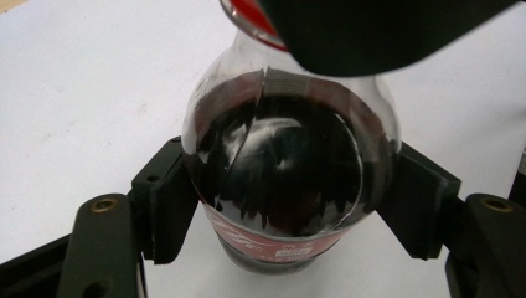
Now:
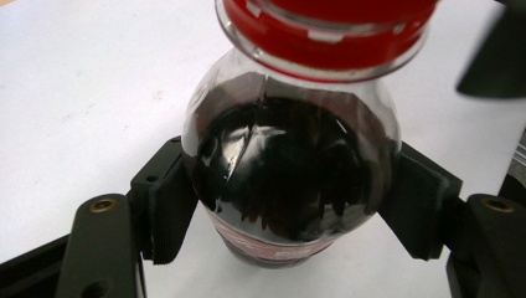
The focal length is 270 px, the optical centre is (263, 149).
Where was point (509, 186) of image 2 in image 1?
[519, 186]
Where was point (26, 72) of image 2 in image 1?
[4, 91]
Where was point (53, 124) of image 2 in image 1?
[33, 144]
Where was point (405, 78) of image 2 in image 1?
[402, 77]
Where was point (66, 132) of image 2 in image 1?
[46, 152]
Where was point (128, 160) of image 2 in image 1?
[112, 179]
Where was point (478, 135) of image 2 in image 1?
[482, 134]
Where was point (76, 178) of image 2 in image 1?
[56, 201]
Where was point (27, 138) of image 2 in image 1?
[5, 161]
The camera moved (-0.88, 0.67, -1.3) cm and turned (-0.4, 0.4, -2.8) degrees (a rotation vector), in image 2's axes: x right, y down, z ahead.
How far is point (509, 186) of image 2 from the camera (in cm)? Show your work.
Match in image 1: (519, 186)
Lens distortion: small
Corrected for the turn = (519, 186) rotated by (0.4, -0.4, 2.8) degrees = (513, 196)
Parallax in y = 196 - 186 = 10 px
Pixels from centre = 196 - 149 = 47 px
Depth = (focal length · move down - pixels from centre · move ahead) / parallax = (270 · 0.67 - 47 · (-1.3)) / 10 = (180.9 - (-61.1)) / 10 = 242 / 10 = 24.2 cm
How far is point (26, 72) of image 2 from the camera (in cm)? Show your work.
Match in image 1: (4, 91)
Lens distortion: small
Corrected for the turn = (4, 91) rotated by (0.4, -0.4, 2.8) degrees = (3, 76)
Parallax in x = 3 - 26 = -23 px
Pixels from centre = 3 - 263 = -260 px
Depth = (focal length · move right - pixels from centre · move ahead) / parallax = (270 · (-0.88) - (-260) · (-1.3)) / (-23) = (-237.6 - 338) / (-23) = -575.6 / (-23) = 25.0 cm
